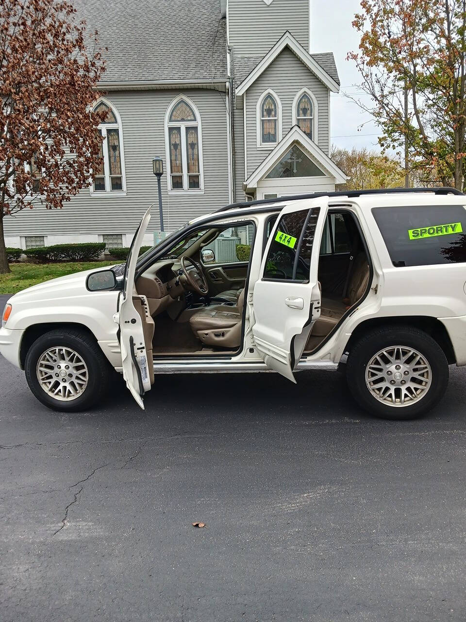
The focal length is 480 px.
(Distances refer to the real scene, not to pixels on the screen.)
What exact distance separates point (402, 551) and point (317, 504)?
2.00 ft

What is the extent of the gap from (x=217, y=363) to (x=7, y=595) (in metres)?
2.50

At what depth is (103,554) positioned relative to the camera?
8.96 ft

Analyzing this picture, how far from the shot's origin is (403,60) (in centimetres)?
1301

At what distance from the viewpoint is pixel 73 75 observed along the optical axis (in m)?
15.0

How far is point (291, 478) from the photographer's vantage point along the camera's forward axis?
3.46 m

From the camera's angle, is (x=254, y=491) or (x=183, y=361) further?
(x=183, y=361)

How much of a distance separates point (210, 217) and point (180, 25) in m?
22.0

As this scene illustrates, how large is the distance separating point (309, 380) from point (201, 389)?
1266 mm

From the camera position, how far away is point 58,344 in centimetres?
459

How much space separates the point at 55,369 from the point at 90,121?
1335 cm

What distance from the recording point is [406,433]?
4.14 m

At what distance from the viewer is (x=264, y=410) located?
4.69 metres

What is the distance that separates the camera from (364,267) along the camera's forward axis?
4.82 meters

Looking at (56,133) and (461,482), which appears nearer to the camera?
(461,482)

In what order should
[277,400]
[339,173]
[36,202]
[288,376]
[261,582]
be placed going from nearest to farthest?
[261,582] → [288,376] → [277,400] → [339,173] → [36,202]

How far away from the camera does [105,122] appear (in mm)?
20891

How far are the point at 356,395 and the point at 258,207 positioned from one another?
6.43 feet

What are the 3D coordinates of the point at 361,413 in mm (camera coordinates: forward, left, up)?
(4574, -1213, -970)

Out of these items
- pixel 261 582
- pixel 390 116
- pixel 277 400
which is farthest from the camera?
pixel 390 116

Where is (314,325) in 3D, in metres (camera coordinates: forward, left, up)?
(4.66, -0.78, -0.14)

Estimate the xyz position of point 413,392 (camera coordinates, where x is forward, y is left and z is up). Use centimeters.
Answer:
(434, -162, -73)
